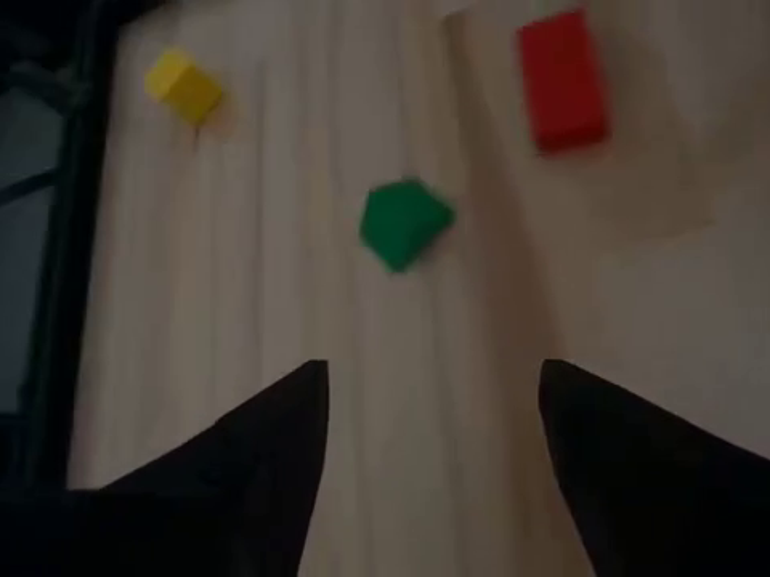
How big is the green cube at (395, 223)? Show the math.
Real size ≈ 4.0 cm
Opposite edges: (370, 250), (430, 187)
Size in pixels = √((430 - 370)² + (250 - 187)²) = 87 px
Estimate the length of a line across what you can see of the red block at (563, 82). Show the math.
Real size ≈ 3.1 cm
Opposite edges: (524, 91), (600, 74)
Size in pixels = √((600 - 524)² + (91 - 74)²) = 78 px
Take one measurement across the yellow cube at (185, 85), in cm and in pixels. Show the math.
Real size ≈ 3.1 cm
Opposite edges: (168, 107), (201, 67)
Size in pixels = √((201 - 168)² + (107 - 67)²) = 52 px
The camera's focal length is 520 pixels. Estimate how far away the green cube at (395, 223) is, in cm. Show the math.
Depth = focal length × real size / size in pixels = 520 × 4.0 / 87 = 23.9 cm
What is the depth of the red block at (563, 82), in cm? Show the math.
Depth = focal length × real size / size in pixels = 520 × 3.1 / 78 = 20.7 cm
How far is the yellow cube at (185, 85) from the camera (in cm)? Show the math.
Depth = focal length × real size / size in pixels = 520 × 3.1 / 52 = 31.0 cm
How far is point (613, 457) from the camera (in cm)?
8.0
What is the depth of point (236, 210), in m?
0.29
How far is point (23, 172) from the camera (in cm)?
200.3
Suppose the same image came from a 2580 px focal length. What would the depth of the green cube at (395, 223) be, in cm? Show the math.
Depth = focal length × real size / size in pixels = 2580 × 4.0 / 87 = 118.6 cm
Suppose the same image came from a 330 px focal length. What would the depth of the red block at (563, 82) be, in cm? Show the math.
Depth = focal length × real size / size in pixels = 330 × 3.1 / 78 = 13.1 cm
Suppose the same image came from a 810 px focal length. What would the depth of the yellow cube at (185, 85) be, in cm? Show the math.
Depth = focal length × real size / size in pixels = 810 × 3.1 / 52 = 48.3 cm
